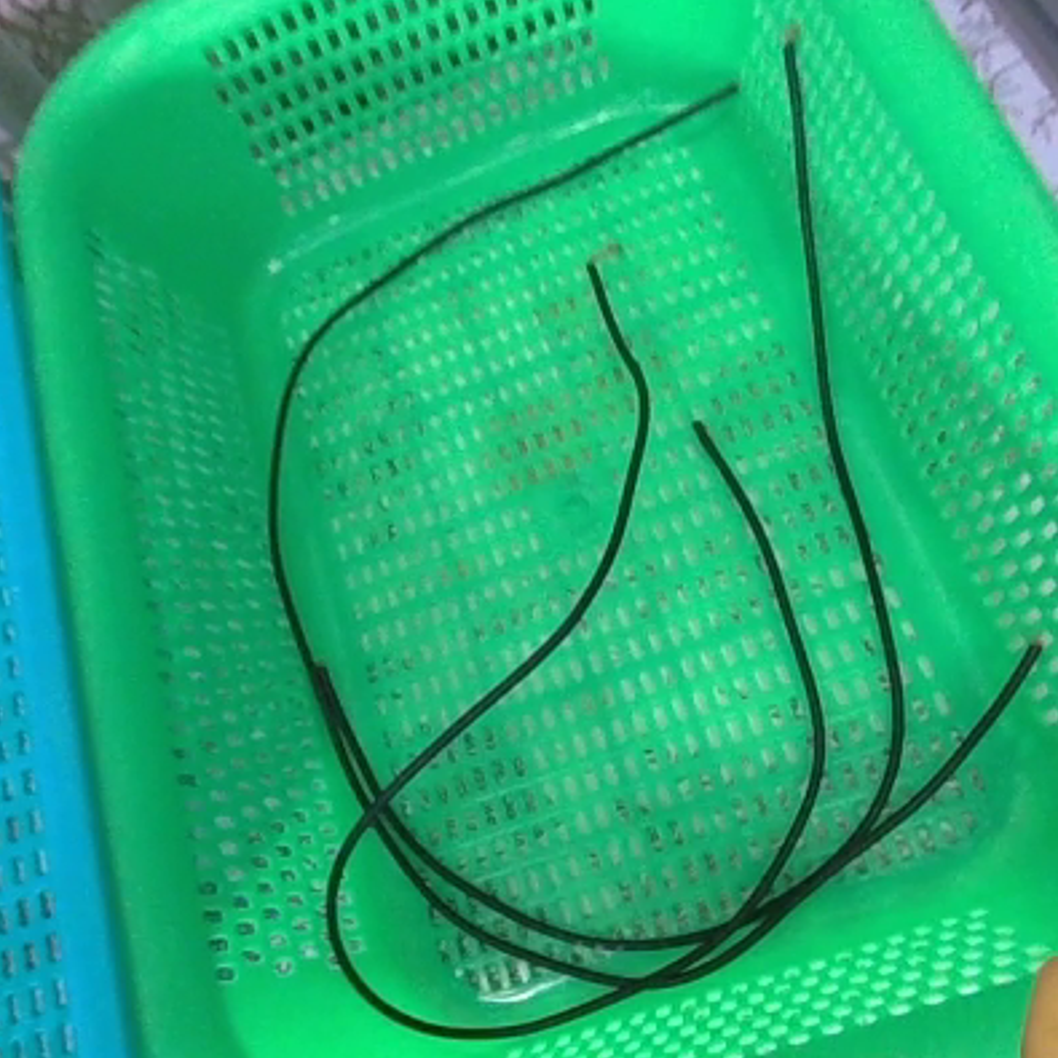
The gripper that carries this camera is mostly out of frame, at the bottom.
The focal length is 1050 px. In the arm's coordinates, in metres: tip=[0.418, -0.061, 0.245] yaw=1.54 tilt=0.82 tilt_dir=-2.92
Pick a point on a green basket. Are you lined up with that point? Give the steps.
Green basket: pixel (261, 137)
Where the gripper would land if it went straight down: (696, 1002)
Gap right in the picture ≈ -0.130 m
Gap up in the picture ≈ 0.298 m
Picture right, in the arm's axes = (cos(yaw), sin(yaw)) = (cos(1.54), sin(1.54)) = (0.031, 1.000)
Picture up, in the arm's axes = (-sin(yaw), cos(yaw)) = (-1.000, 0.031)
Move = gap right × picture right + gap up × picture up = -0.130 × (0.031, 1.000) + 0.298 × (-1.000, 0.031) = (-0.302, -0.121) m
New position = tip + move = (0.418, -0.061) + (-0.302, -0.121) = (0.116, -0.182) m
Distance to move = √((-0.302)² + (-0.121)²) = 0.325 m
Lined up (within 0.02 m)? 0.325 ≥ 0.02, so no
